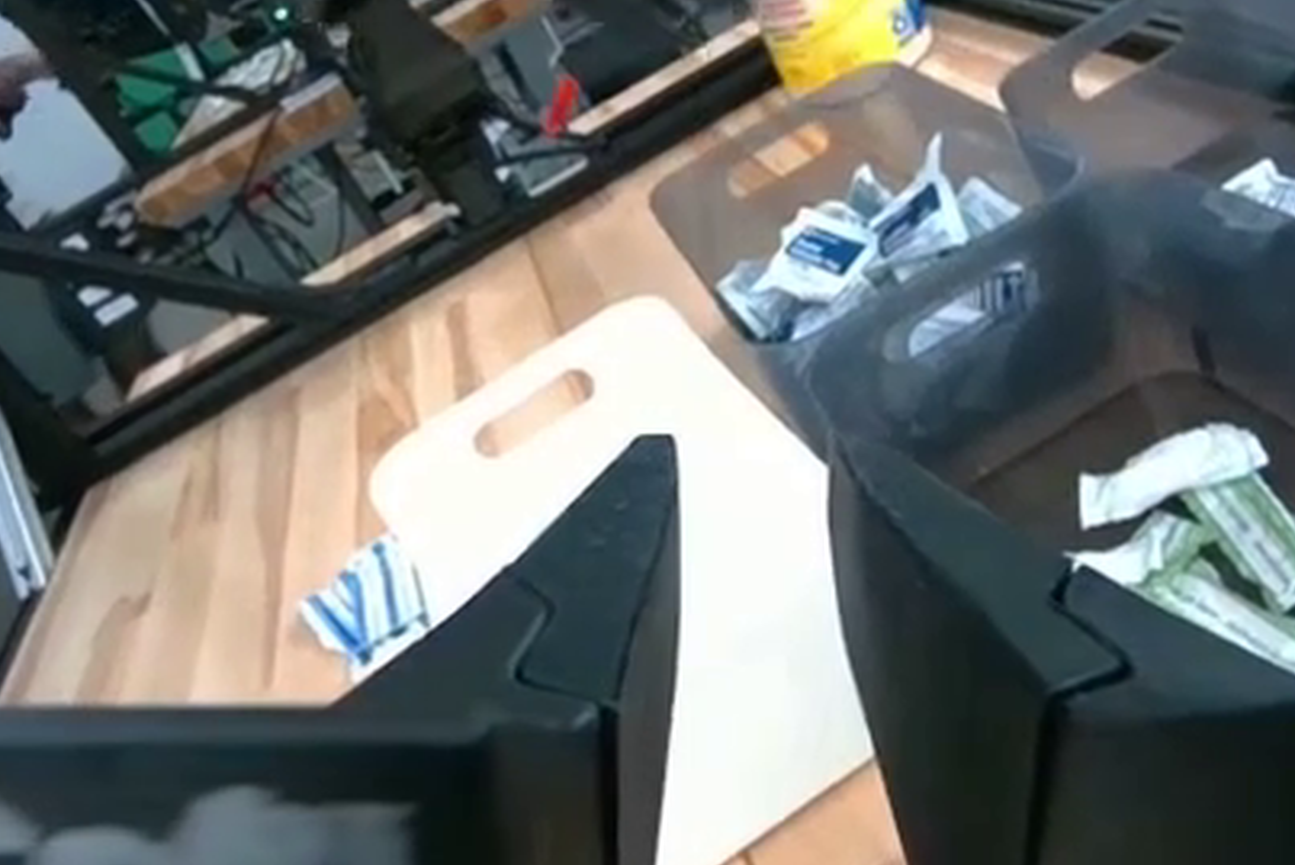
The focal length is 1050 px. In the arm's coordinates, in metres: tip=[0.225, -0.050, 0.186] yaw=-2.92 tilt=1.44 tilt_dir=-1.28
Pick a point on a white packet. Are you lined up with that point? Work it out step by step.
White packet: pixel (1213, 451)
Where the gripper would land if lowered vertically: below the image
Gap right in the image ≈ 0.079 m
Gap up in the image ≈ 0.171 m
Image right, in the arm's axes = (cos(yaw), sin(yaw)) = (cos(-2.92), sin(-2.92)) = (-0.976, -0.220)
Image up, in the arm's axes = (-sin(yaw), cos(yaw)) = (0.220, -0.976)
Move = gap right · image right + gap up · image up = 0.079 · (-0.976, -0.220) + 0.171 · (0.220, -0.976) = (-0.039, -0.184) m
Goal = tip + move = (0.225, -0.050) + (-0.039, -0.184) = (0.186, -0.234) m
Distance to move = √((-0.039)² + (-0.184)²) = 0.188 m
Lined up (within 0.02 m)? 0.188 ≥ 0.02, so no
